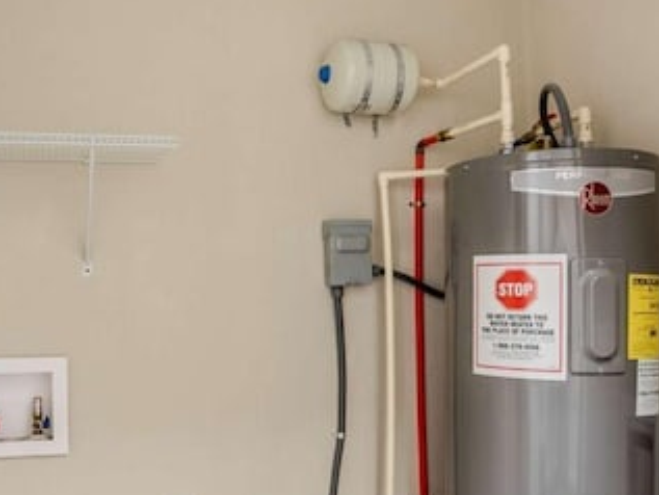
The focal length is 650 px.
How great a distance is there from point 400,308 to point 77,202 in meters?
1.01

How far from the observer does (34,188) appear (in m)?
1.66

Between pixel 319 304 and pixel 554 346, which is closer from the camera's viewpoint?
pixel 554 346

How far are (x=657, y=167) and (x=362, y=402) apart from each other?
0.96 metres

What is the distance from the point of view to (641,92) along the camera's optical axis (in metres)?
1.91

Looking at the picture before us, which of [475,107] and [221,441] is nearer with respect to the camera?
[221,441]

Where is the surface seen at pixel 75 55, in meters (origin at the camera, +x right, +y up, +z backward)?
(-0.70, 0.53, -1.74)

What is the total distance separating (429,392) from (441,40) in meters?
1.10

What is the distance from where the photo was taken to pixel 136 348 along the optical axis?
174 centimetres

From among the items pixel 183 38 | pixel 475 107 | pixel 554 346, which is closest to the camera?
pixel 554 346

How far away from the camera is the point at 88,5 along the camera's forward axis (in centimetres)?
176

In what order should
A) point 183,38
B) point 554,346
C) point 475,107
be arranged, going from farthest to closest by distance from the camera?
point 475,107 → point 183,38 → point 554,346

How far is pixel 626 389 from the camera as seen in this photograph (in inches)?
63.5

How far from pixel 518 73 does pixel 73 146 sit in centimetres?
147

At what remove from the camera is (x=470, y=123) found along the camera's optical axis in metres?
2.12

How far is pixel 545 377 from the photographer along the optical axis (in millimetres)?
1578

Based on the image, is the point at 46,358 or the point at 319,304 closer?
the point at 46,358

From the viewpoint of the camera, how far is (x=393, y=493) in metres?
2.00

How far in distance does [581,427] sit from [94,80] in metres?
1.50

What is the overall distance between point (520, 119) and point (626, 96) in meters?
0.37

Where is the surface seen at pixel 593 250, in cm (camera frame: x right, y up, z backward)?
(57, -2, -159)

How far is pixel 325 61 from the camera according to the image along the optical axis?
6.52 ft

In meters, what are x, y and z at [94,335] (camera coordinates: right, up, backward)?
(-0.65, -0.24, -1.70)
